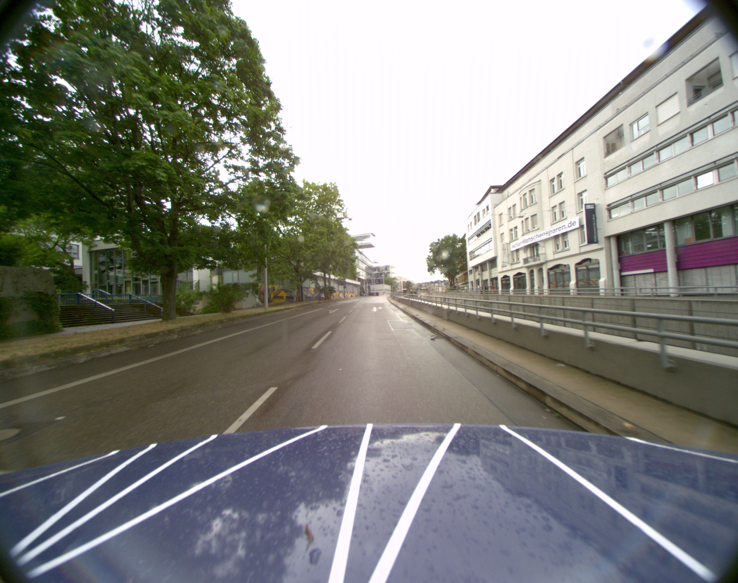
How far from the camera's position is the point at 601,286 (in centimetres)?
2525

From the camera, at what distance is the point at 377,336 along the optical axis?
959 cm

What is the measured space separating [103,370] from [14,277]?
12.9 metres

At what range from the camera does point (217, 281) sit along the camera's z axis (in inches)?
1179

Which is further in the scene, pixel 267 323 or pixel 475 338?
pixel 267 323

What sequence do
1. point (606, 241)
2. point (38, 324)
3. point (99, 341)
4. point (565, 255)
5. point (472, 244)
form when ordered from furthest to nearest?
point (472, 244)
point (565, 255)
point (606, 241)
point (38, 324)
point (99, 341)

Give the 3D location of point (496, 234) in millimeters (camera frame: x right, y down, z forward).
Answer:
(22009, -10460, 45436)

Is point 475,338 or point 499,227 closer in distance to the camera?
point 475,338

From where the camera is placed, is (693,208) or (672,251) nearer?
(693,208)

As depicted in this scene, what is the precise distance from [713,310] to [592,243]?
20540 millimetres

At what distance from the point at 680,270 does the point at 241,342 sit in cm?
3034

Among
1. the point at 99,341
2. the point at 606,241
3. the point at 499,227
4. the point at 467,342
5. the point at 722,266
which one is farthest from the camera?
the point at 499,227

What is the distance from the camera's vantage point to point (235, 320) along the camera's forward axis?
1517 centimetres

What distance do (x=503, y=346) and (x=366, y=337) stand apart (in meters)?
4.66

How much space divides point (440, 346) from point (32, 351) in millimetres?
11499

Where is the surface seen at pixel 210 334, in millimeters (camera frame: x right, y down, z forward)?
(-7185, 1797, 11634)

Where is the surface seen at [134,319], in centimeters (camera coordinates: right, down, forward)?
(-1823, 192, 2005)

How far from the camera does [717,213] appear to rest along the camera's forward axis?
60.3 feet

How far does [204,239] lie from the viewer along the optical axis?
1665 centimetres

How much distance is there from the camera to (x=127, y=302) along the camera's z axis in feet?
73.2

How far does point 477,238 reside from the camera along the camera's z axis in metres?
54.2

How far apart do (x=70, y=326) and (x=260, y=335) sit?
15459mm

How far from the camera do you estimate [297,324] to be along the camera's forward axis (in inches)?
568
